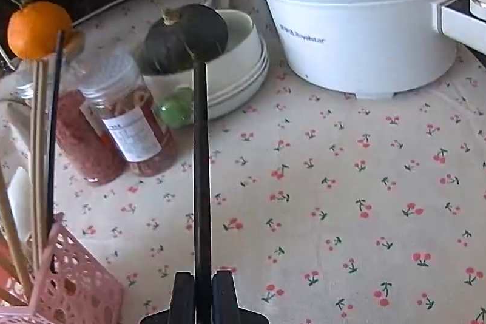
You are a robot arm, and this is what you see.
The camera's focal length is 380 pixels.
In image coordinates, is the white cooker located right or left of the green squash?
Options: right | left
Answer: right
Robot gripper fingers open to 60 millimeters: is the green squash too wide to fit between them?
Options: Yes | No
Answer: Yes
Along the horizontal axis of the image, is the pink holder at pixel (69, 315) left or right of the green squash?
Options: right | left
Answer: left
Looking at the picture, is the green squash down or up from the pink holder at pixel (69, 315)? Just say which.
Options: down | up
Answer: up
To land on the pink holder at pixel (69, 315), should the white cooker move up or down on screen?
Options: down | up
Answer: down
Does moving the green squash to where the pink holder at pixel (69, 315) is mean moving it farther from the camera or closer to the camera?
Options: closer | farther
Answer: closer
